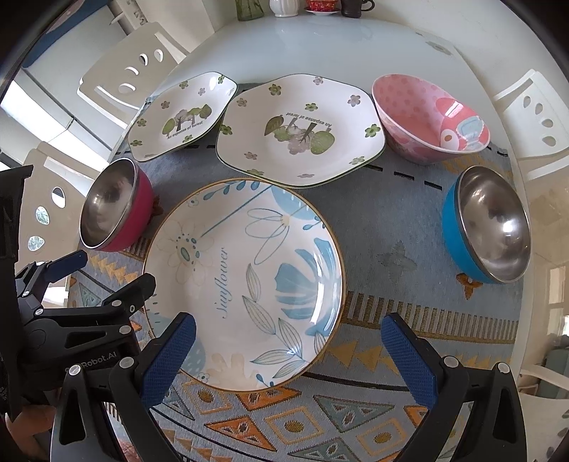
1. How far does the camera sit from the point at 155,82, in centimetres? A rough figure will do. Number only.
42
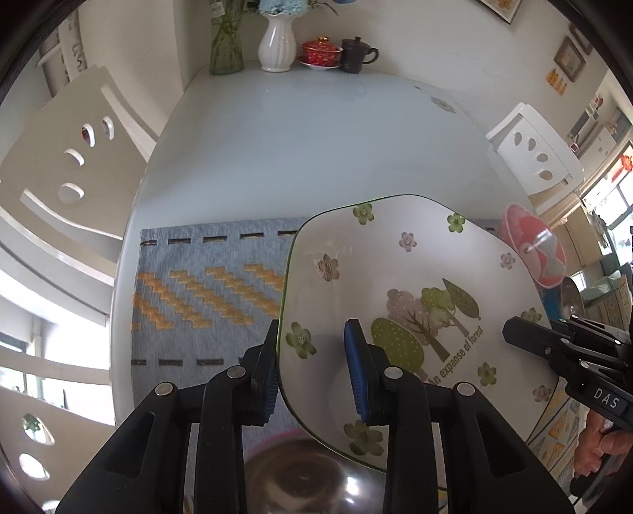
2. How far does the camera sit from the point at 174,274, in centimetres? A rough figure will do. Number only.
21
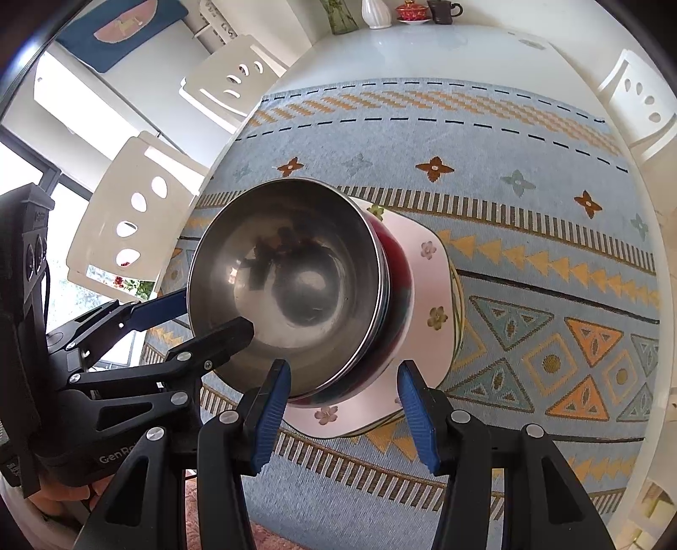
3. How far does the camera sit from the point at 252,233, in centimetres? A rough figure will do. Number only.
14
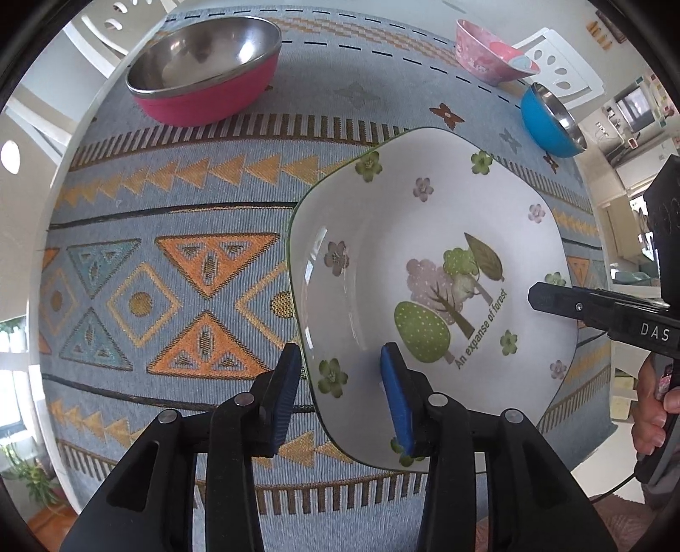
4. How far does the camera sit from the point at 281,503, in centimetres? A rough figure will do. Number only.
13
